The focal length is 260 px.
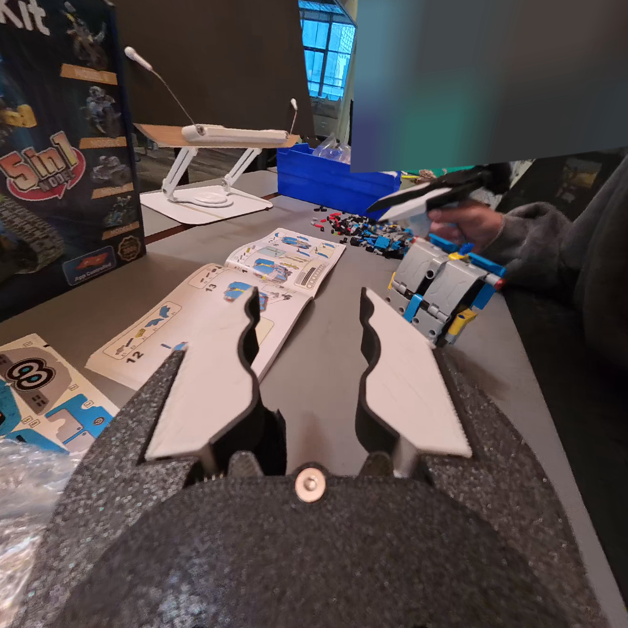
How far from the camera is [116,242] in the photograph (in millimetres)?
292

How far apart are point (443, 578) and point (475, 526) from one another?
0.41 inches

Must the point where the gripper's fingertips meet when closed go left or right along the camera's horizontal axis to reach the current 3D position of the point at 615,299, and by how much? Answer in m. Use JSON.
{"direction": "right", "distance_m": 0.329}

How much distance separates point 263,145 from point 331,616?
55.1cm

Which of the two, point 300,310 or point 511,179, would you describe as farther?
point 511,179

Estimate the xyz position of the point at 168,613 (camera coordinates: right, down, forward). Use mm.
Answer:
(-21, 43, 37)

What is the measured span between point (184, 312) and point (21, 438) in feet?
0.431

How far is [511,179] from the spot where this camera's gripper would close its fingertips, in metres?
0.398

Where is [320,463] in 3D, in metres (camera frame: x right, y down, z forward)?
(0.004, 0.099, 0.175)

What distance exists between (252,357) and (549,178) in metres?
1.704

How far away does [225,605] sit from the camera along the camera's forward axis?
0.125ft

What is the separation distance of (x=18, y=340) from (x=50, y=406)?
0.080 m

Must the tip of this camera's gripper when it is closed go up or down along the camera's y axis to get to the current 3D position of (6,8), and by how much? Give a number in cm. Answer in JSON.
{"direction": "up", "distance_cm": 17.1}

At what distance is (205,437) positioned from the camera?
0.064 meters

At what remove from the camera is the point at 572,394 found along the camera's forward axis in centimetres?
24.1

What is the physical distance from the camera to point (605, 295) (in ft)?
0.967

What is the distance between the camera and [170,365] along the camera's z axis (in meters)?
0.084

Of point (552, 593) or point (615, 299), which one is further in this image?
point (615, 299)

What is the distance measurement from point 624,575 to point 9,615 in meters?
0.284

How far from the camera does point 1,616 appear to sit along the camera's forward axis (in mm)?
82

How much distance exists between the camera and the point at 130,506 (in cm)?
5.2

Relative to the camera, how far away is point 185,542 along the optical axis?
0.044m

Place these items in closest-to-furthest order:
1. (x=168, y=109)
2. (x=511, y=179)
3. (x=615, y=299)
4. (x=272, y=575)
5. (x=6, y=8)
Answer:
(x=272, y=575)
(x=6, y=8)
(x=615, y=299)
(x=168, y=109)
(x=511, y=179)

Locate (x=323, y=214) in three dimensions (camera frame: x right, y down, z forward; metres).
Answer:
(0.022, -0.229, 0.604)

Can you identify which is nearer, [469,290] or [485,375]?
[469,290]

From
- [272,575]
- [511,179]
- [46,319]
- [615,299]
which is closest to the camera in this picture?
[272,575]

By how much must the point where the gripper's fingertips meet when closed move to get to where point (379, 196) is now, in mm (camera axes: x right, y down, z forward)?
(147, -249, 436)
